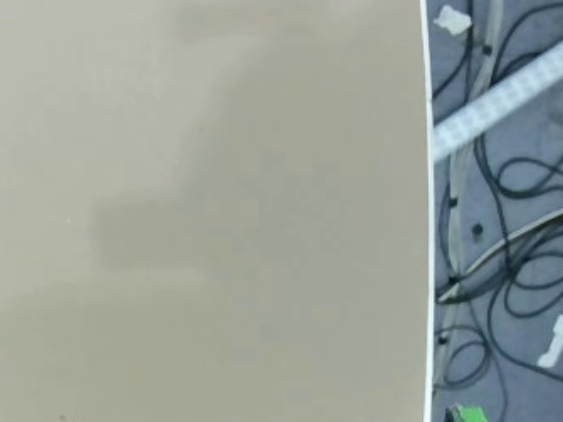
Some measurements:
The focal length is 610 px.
Input: How far does the spot at pixel (190, 177) lie from the point of view of this shot?
Output: 25 centimetres
Input: Does the spot at pixel (473, 190) sit beyond the 200 centimetres mark from the camera?
Output: no
Input: Could you estimate how far the spot at pixel (278, 380) is from the camera?
Output: 29 centimetres
Input: Taking 20 centimetres as the threshold, is the spot at pixel (209, 419) beyond it from the camera?
Output: yes
Input: Which is at less depth: the spot at pixel (562, 264) or the spot at pixel (424, 123)?
Output: the spot at pixel (424, 123)
Input: How far away from the viewer does the spot at pixel (231, 180) sit?
Output: 26 centimetres
